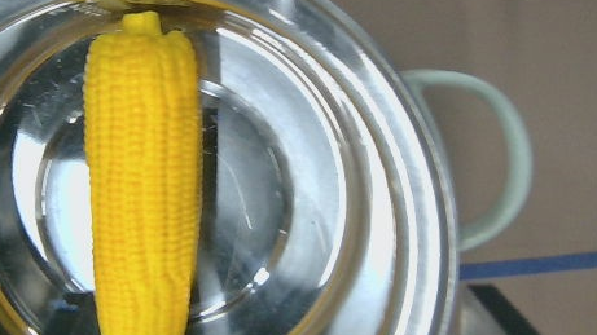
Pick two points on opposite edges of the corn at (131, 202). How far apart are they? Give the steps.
Real span ≈ 4.9 cm
Edges: (91, 204), (200, 201)
Span in pixels = sqrt((200 - 91)^2 + (204 - 201)^2) = 109 px
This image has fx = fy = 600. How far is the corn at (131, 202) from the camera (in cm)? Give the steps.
Depth = focal length * real span / span in pixels = 600 * 4.9 / 109 = 27.0 cm
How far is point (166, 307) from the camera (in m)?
0.270
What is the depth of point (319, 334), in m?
0.276
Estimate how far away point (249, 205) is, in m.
0.319
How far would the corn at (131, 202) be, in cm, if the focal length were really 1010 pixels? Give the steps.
Depth = focal length * real span / span in pixels = 1010 * 4.9 / 109 = 45.4 cm
